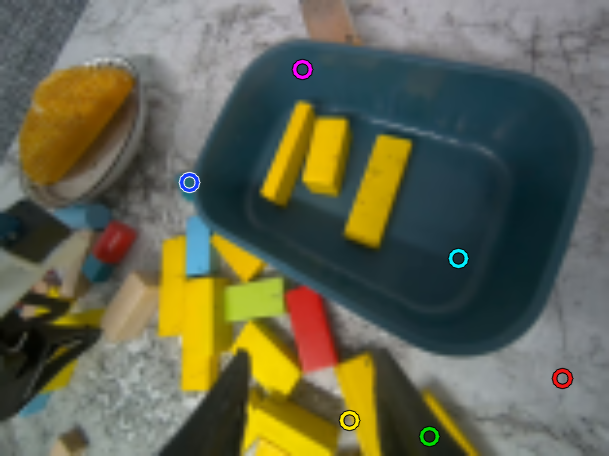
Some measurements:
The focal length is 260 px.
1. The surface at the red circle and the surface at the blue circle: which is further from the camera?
the surface at the blue circle
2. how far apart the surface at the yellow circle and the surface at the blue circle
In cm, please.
24.2 cm
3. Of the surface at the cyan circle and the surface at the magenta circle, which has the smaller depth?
the surface at the cyan circle
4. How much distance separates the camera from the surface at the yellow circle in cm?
19.9 cm
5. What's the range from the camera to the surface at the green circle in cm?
6.1 cm
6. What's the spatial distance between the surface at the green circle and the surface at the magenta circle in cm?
24.7 cm
